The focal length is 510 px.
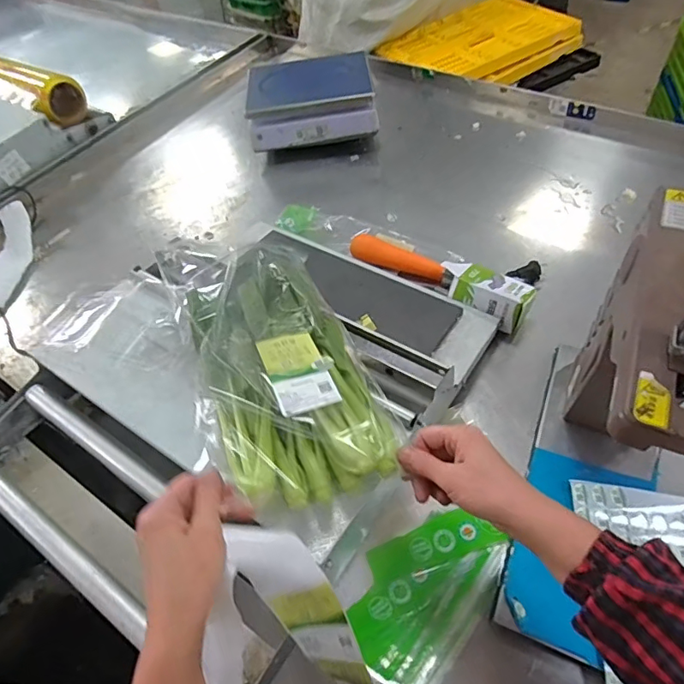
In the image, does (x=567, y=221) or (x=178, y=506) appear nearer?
(x=178, y=506)

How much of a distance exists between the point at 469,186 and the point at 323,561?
77.1cm

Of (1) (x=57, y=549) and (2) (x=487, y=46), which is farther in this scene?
(2) (x=487, y=46)

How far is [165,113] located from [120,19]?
2.372 feet

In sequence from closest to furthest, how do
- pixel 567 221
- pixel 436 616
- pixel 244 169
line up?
pixel 436 616, pixel 567 221, pixel 244 169

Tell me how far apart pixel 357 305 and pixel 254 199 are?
1.312 feet

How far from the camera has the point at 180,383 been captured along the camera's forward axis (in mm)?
601

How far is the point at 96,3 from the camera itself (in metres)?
1.665

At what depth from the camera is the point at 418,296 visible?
0.743 m

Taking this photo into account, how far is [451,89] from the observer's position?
1.174 metres

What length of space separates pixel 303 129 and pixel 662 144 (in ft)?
2.290

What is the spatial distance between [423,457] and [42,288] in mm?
763

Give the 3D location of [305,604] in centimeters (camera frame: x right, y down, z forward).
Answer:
(-3.2, 23.2, 44.5)

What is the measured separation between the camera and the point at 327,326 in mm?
580

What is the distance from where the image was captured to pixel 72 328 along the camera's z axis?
64.0 cm

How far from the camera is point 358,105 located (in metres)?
1.003

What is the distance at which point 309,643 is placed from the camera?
0.466m

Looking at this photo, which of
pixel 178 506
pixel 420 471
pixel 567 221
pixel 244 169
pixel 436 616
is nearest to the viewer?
pixel 178 506

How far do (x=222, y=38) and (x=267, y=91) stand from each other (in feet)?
1.752

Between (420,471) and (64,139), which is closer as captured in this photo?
(420,471)

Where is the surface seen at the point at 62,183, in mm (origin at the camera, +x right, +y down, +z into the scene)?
(-591, -334, 1066)

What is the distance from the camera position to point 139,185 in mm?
1055

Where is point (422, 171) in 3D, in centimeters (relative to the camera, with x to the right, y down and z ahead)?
(16.1, -34.3, 101.4)
